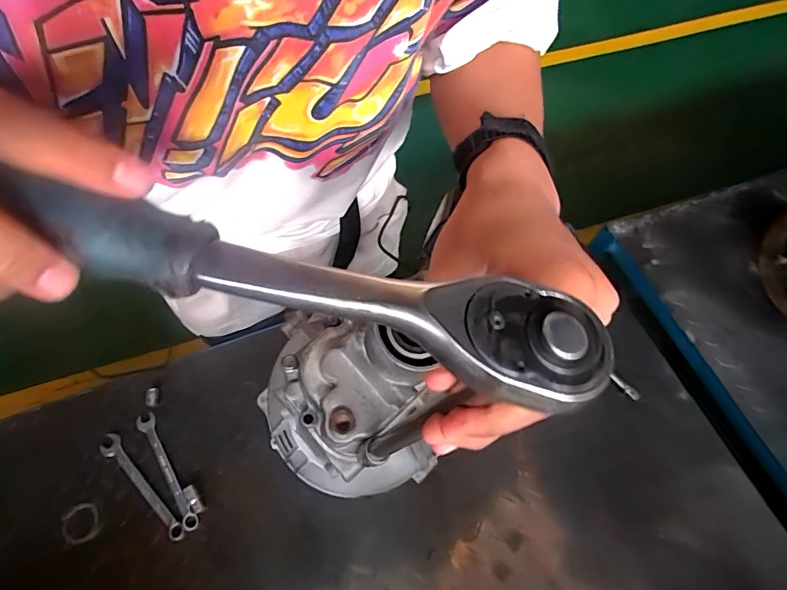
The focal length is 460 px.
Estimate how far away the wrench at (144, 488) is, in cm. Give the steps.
Edges: (104, 435), (180, 540)
True span across the line of sight ≈ 19.3 cm
Span in pixels = sqrt((180 - 104)^2 + (540 - 435)^2) = 130 px
Distance = focal length * true span / span in pixels = 460 * 19.3 / 130 = 68.3 cm
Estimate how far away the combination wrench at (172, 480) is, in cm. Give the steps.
Edges: (145, 413), (197, 528)
True span across the line of sight ≈ 18.9 cm
Span in pixels = sqrt((197 - 145)^2 + (528 - 413)^2) = 126 px
Distance = focal length * true span / span in pixels = 460 * 18.9 / 126 = 69.0 cm
